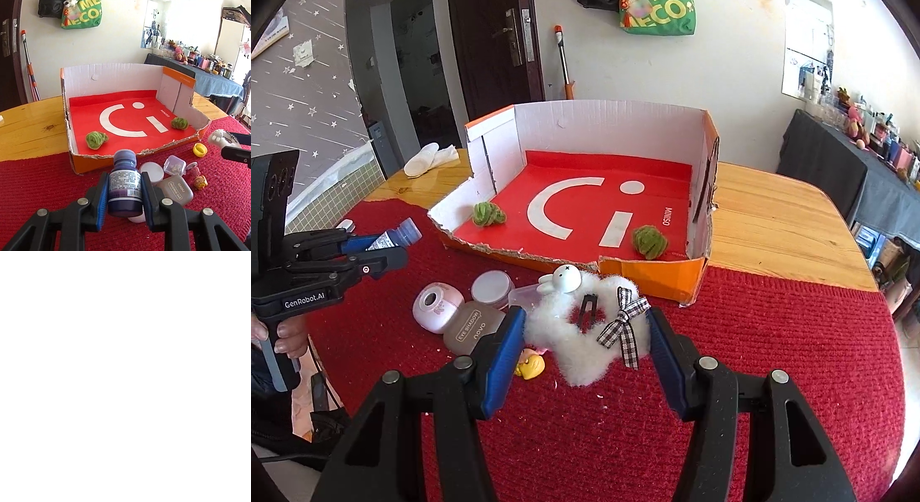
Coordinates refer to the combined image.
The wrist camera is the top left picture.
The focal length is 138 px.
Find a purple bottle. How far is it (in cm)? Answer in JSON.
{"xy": [124, 183], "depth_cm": 9.7}
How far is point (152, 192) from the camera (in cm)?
8.8
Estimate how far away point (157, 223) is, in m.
0.07
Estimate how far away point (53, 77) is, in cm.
100.1
